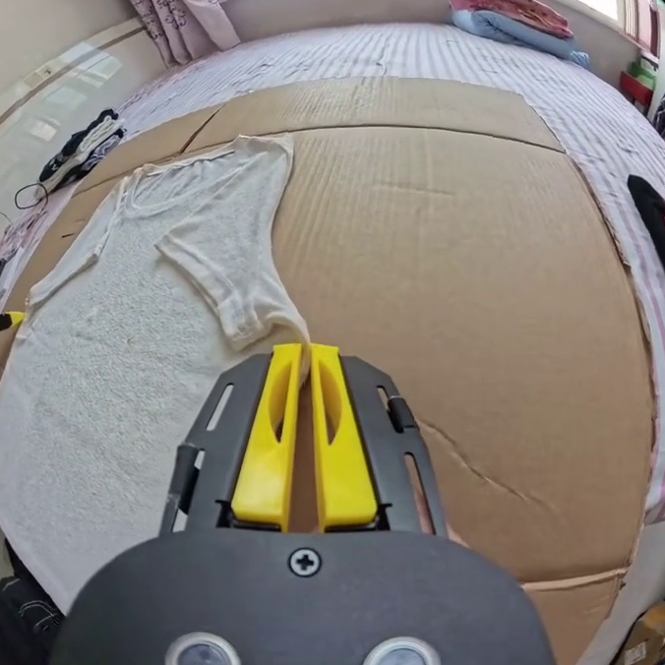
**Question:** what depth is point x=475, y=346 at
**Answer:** About 26.9 cm.

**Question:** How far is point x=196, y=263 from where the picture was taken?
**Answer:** About 36.2 cm.

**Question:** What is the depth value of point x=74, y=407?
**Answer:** About 30.0 cm.

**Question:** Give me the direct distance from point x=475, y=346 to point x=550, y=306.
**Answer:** About 12.0 cm.

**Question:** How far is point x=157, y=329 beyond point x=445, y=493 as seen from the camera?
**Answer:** About 11.7 cm.

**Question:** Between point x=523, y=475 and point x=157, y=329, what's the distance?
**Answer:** About 46.3 cm.

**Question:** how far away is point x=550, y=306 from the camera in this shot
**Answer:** About 27.4 cm.

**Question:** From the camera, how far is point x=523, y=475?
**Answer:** About 20.8 cm.

